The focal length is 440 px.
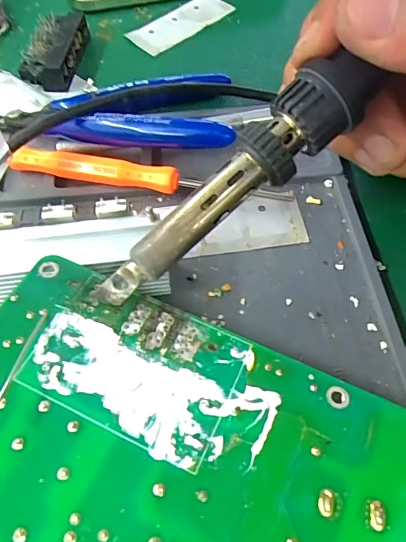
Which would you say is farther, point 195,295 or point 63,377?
point 195,295

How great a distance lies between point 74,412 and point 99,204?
7.1cm

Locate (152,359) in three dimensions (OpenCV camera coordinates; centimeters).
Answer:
(-1.4, 2.4, 12.0)

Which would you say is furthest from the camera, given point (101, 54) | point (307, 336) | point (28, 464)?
point (101, 54)

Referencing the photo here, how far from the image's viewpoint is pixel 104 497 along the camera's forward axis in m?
0.101

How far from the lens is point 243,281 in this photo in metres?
0.172

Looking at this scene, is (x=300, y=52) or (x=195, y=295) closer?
(x=300, y=52)

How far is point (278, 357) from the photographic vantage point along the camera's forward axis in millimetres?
123

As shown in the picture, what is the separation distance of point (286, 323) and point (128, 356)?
6.7 cm

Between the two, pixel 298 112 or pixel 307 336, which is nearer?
pixel 298 112

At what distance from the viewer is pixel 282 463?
4.22 inches

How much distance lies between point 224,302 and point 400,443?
7.7 centimetres

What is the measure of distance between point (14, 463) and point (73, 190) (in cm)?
12.1

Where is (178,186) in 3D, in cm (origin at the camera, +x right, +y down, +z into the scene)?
(-1.1, -3.6, 18.5)

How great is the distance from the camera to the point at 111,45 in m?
0.263

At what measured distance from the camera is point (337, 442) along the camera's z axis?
111mm

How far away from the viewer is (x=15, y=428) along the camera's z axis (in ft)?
0.355

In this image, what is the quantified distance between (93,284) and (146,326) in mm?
22

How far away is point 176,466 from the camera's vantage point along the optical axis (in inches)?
4.14

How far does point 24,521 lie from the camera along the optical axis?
0.320ft

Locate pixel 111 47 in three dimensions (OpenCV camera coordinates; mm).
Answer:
(-55, -134, 261)

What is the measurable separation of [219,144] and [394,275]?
0.288 ft

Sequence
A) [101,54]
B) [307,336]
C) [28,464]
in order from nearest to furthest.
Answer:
[28,464], [307,336], [101,54]
